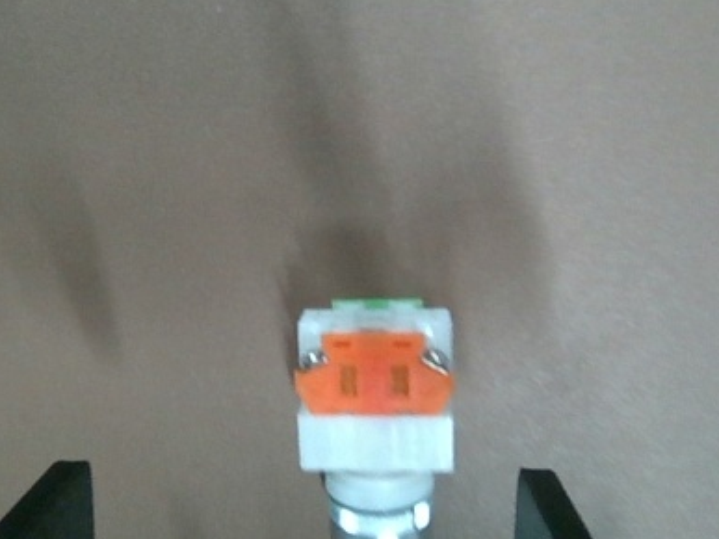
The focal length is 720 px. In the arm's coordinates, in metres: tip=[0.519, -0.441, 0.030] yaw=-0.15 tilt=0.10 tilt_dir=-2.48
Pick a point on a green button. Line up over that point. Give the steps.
Green button: at (378, 409)
Where the gripper would land: (312, 484)
Gap right in the picture ≈ 0.016 m
Gap up in the picture ≈ 0.022 m
Picture right, in the arm's axes = (cos(yaw), sin(yaw)) = (cos(-0.15), sin(-0.15)) = (0.989, -0.149)
Picture up, in the arm's axes = (-sin(yaw), cos(yaw)) = (0.149, 0.989)
Move = gap right * picture right + gap up * picture up = 0.016 * (0.989, -0.149) + 0.022 * (0.149, 0.989) = (0.019, 0.019) m
New position = tip + move = (0.519, -0.441) + (0.019, 0.019) = (0.538, -0.422) m
Length of the move = sqrt(0.019^2 + 0.019^2) = 0.027 m
Already lined up (within 0.02 m)? 0.027 >= 0.02, so no
